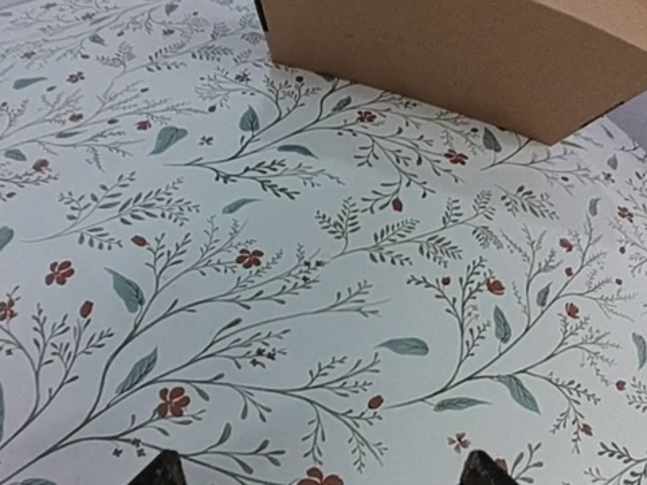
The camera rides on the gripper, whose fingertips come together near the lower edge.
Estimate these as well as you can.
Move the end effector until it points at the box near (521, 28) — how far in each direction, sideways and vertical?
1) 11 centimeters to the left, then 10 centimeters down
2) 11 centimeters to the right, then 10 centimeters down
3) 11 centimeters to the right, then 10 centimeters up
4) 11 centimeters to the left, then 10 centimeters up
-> 3) 11 centimeters to the right, then 10 centimeters up
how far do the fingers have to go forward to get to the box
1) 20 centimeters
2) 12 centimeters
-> 1) 20 centimeters
